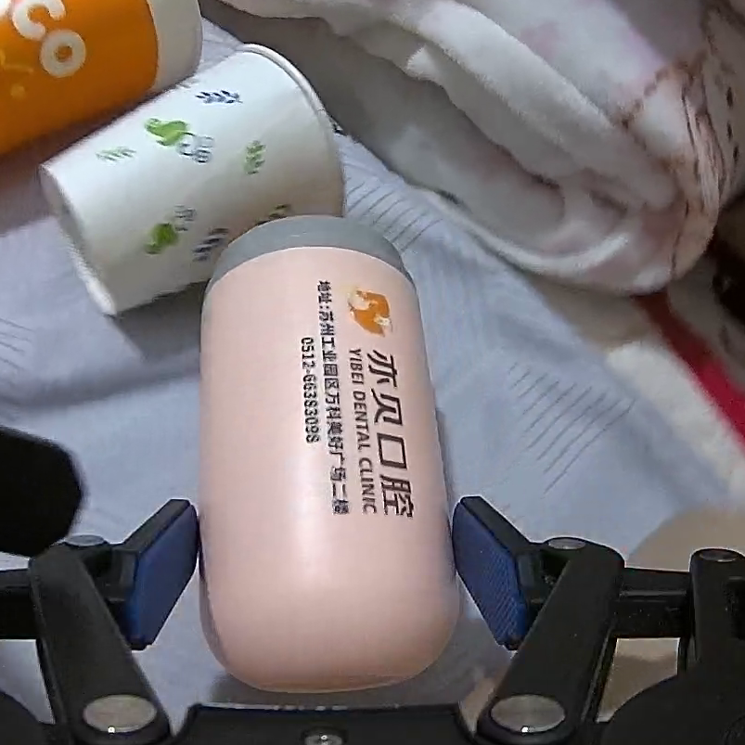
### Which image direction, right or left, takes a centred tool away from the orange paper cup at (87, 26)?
Right.

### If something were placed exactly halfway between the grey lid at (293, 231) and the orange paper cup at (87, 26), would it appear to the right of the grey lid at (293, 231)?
No.

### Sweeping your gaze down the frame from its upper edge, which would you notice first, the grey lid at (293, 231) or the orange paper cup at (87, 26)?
The orange paper cup.

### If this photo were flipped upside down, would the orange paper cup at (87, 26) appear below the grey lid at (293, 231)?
Yes.

